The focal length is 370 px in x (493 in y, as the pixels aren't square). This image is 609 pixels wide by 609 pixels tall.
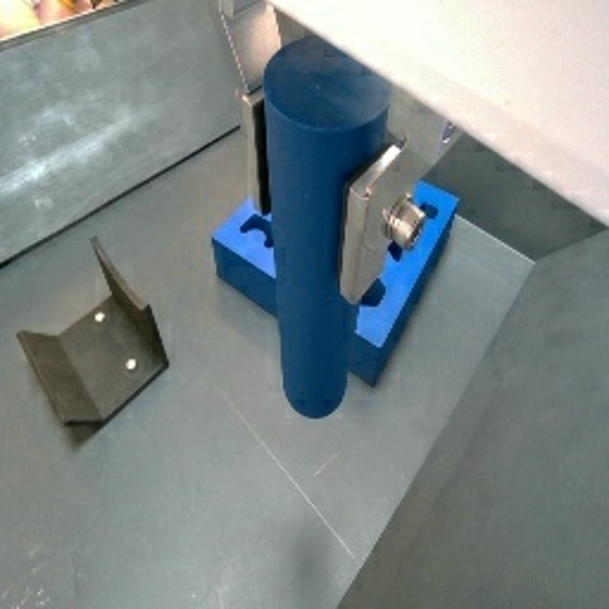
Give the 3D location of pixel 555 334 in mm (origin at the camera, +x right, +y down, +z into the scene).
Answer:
(246, 21, 350)

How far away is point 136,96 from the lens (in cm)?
60.7

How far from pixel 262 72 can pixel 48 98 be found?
579 mm

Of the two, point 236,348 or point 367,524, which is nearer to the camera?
point 367,524

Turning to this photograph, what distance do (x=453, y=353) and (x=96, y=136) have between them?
0.563m

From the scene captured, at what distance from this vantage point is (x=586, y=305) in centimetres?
35.1

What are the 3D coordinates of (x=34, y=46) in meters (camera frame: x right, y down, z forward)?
(-0.388, -0.286, 0.543)

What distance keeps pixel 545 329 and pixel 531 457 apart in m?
0.141

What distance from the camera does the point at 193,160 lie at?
640 millimetres

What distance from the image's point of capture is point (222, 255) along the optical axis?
45.8 centimetres

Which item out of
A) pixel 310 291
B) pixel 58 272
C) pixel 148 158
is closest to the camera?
pixel 310 291

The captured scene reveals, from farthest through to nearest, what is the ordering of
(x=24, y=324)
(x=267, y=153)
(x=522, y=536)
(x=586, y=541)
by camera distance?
(x=24, y=324), (x=522, y=536), (x=586, y=541), (x=267, y=153)

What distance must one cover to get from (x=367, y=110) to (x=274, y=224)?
47mm

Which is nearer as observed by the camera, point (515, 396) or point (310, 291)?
point (310, 291)

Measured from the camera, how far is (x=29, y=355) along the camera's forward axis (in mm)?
376

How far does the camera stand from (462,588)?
230 mm

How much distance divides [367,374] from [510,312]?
0.194 m

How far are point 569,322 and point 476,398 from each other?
101mm

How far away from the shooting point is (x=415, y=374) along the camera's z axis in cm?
40.3

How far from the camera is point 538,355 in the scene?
1.131ft

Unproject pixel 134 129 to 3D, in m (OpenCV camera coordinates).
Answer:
(-0.265, -0.213, 0.600)

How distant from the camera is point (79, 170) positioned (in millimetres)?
555
